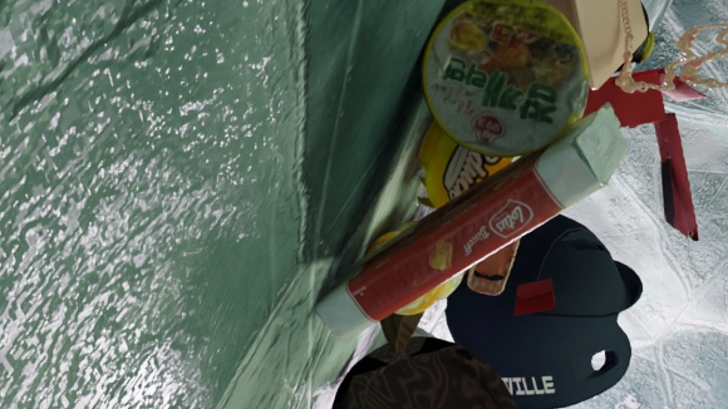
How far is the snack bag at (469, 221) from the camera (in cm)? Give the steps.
Endpoints: (322, 323), (623, 132)
Actual size: about 22.9 cm
Size in pixels = sqrt((623 - 322)^2 + (323 - 132)^2) = 356 px
Focal length: about 1150 px
Depth = focal length * actual size / size in pixels = 1150 * 22.9 / 356 = 74.0 cm
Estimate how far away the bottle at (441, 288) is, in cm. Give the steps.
Endpoints: (386, 232), (434, 304)
Actual size: about 6.5 cm
Size in pixels = sqrt((434 - 386)^2 + (304 - 232)^2) = 87 px
Depth = focal length * actual size / size in pixels = 1150 * 6.5 / 87 = 85.9 cm
